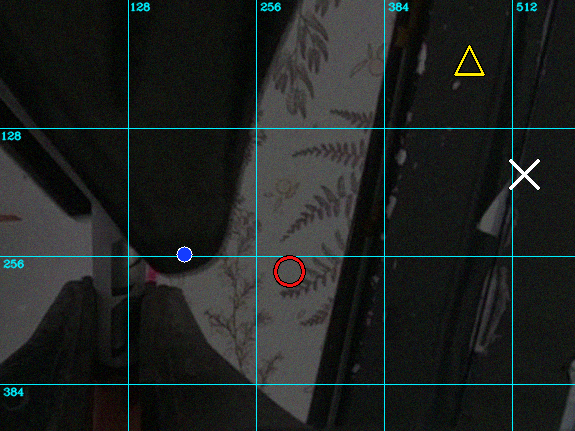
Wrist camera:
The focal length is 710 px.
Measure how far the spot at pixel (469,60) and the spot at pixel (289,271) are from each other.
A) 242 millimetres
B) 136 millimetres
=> B)
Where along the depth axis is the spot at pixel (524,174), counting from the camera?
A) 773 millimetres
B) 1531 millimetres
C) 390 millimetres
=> C)
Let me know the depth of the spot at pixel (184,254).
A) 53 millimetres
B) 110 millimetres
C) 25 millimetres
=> B)
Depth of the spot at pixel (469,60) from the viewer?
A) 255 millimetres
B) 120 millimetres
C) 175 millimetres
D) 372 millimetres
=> D)
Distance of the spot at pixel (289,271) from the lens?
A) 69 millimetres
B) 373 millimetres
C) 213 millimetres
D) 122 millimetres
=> B)
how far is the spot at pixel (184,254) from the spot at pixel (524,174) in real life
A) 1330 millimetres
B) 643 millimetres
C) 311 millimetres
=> C)
